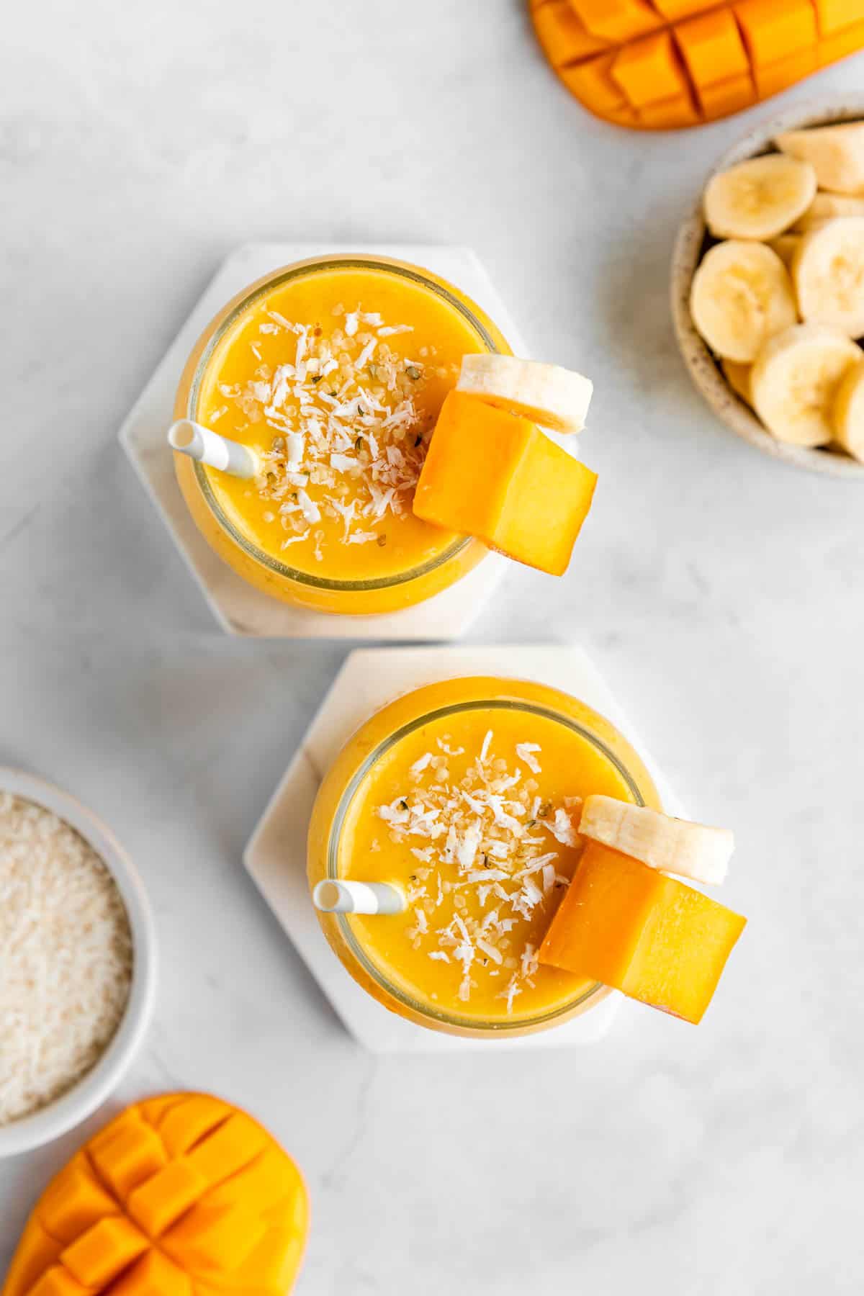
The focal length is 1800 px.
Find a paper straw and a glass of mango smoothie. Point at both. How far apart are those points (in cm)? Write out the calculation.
Paper straw: at (358, 898), depth ≈ 40.2 cm
Glass of mango smoothie: at (330, 432), depth ≈ 41.9 cm
Gap in the image plane ≈ 10.6 cm
Depth gap = 41.9 - 40.2 = 1.7 cm
Straight-line distance = sqrt(gap in the image plane^2 + depth gap^2) = sqrt(10.6^2 + 1.7^2) = 10.7 cm
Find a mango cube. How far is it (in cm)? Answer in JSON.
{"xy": [643, 932], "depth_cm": 40.4}
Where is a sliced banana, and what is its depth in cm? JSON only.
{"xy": [658, 839], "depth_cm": 40.8}
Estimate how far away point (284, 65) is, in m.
0.515
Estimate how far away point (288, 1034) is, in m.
0.518
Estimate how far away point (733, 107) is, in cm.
50.9
